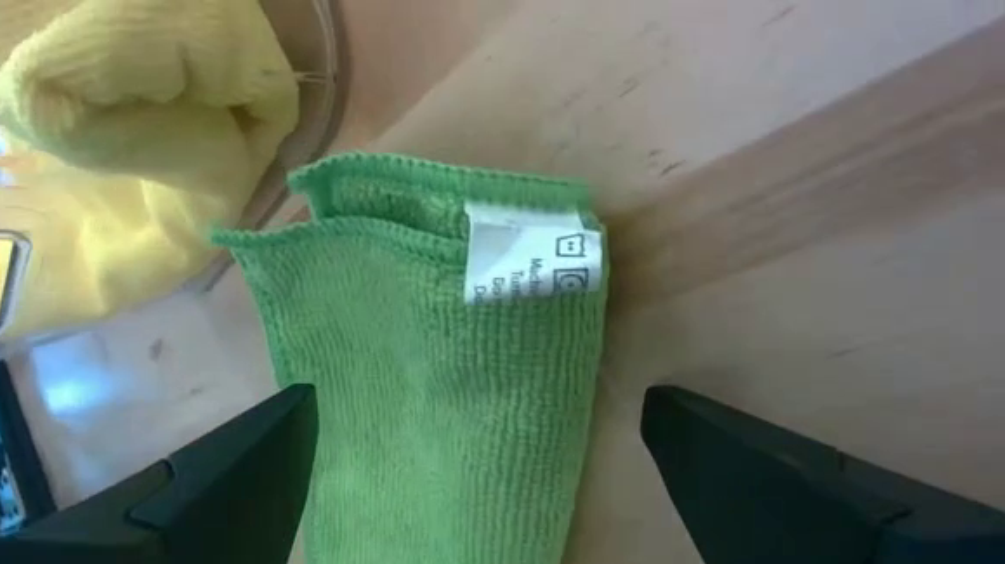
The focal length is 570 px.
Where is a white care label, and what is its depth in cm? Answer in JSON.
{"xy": [528, 257], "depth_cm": 9.9}
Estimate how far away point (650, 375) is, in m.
0.11
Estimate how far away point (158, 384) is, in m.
0.24
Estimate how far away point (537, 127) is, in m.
0.11
